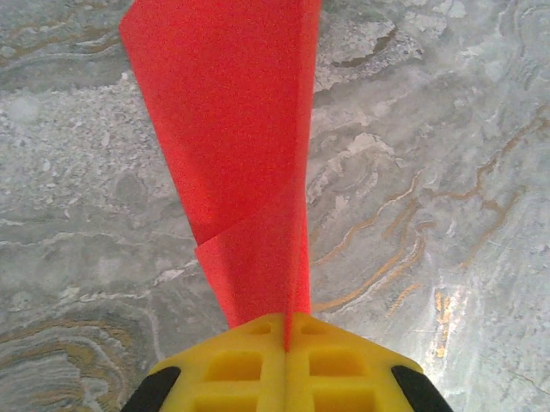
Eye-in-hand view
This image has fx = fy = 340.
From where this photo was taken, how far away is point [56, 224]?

119 mm

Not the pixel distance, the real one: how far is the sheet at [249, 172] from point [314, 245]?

37 mm

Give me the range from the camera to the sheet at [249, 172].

129 mm

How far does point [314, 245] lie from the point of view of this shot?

125 mm

